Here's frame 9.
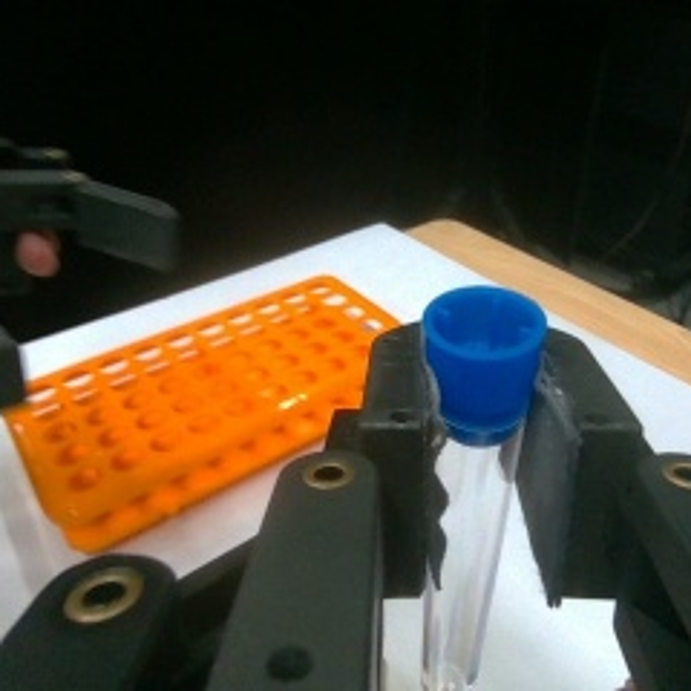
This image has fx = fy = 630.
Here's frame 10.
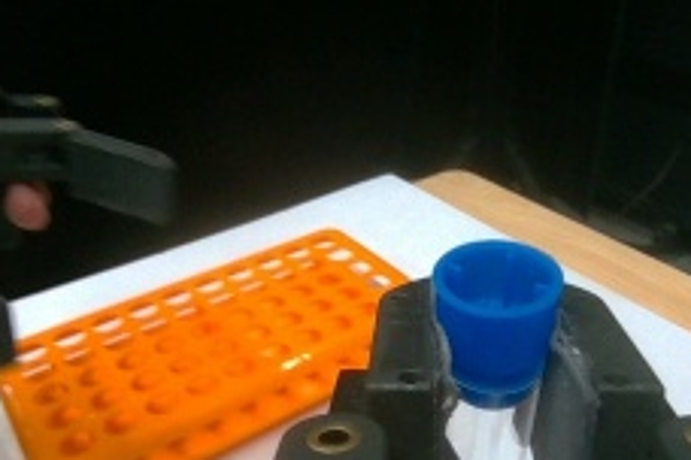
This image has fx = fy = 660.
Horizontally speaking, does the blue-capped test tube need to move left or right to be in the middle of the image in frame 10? left
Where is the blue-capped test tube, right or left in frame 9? right
